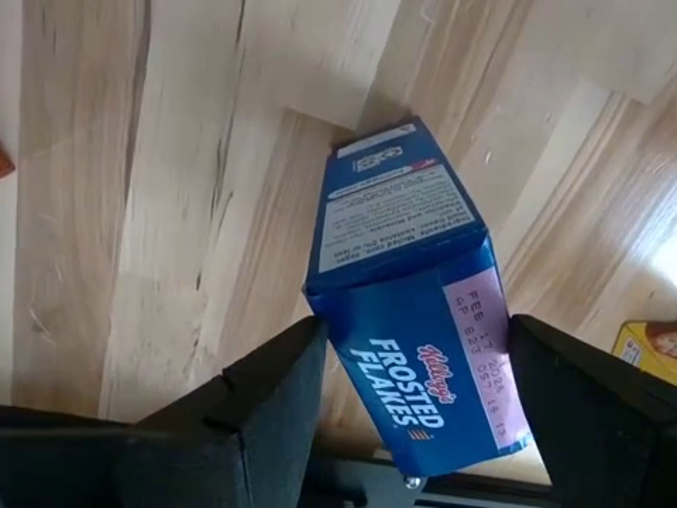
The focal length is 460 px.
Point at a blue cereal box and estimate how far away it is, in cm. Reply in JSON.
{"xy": [402, 288], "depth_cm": 9.5}
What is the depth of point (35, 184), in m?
0.20
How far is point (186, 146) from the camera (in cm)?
20.0
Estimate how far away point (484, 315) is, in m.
0.10
